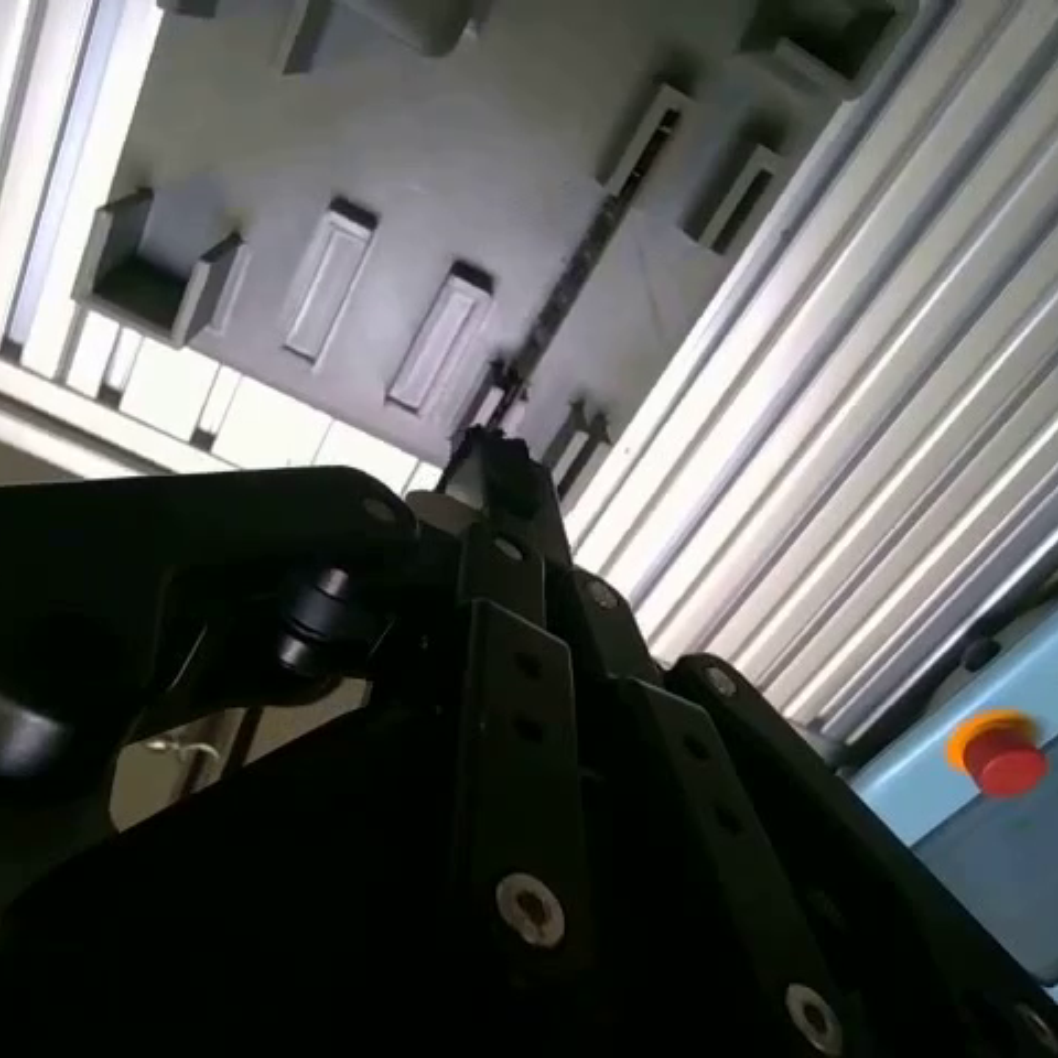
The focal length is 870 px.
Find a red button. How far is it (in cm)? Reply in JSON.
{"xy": [1003, 759], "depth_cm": 35.4}
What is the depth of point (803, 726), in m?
0.42
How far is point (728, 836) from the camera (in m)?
0.08
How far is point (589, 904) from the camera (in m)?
0.07
